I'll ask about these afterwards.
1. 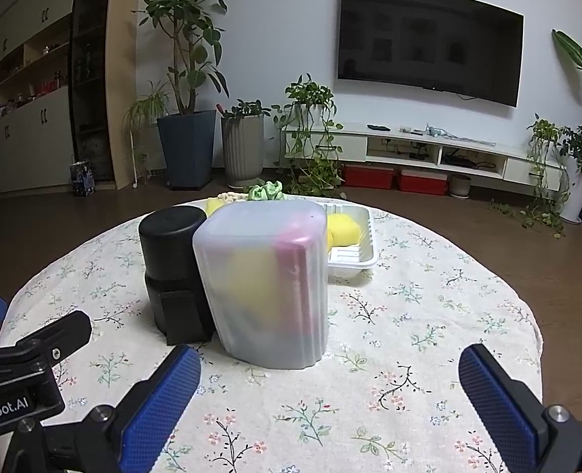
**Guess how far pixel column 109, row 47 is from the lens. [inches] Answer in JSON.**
{"estimate_in": 71.9}

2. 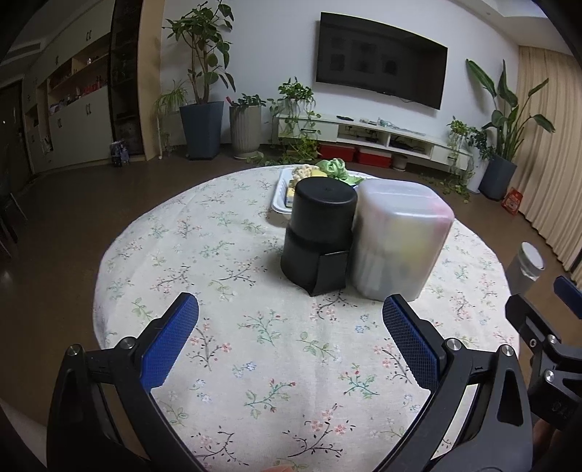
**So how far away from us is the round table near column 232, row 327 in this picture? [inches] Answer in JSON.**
{"estimate_in": 8.6}

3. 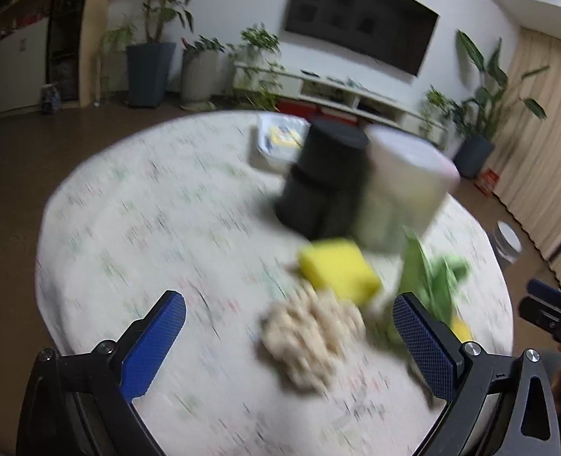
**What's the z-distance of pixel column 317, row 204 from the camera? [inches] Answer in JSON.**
{"estimate_in": 9.9}

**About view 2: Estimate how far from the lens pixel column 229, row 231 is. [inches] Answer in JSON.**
{"estimate_in": 13.6}

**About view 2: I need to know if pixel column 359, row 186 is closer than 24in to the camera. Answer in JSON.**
{"estimate": true}

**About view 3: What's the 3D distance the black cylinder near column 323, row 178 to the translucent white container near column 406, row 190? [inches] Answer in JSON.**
{"estimate_in": 3.4}

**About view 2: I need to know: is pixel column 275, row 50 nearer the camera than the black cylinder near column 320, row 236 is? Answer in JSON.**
{"estimate": false}

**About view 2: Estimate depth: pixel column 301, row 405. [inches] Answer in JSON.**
{"estimate_in": 6.1}

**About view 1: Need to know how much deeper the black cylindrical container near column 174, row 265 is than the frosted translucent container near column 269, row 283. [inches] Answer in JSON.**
{"estimate_in": 1.5}

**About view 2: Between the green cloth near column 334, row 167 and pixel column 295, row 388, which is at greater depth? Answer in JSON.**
{"estimate": "green cloth near column 334, row 167"}

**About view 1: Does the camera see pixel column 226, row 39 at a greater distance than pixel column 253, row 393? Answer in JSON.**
{"estimate": true}

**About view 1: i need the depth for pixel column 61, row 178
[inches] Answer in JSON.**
{"estimate_in": 94.3}

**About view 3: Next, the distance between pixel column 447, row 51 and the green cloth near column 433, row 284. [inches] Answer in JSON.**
{"estimate_in": 111.0}

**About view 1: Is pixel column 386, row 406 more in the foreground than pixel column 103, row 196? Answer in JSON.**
{"estimate": true}

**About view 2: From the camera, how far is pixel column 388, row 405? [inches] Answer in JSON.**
{"estimate_in": 5.9}

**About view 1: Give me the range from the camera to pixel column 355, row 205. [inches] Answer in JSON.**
{"estimate_in": 20.8}

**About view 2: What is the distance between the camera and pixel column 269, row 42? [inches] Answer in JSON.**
{"estimate_in": 60.7}

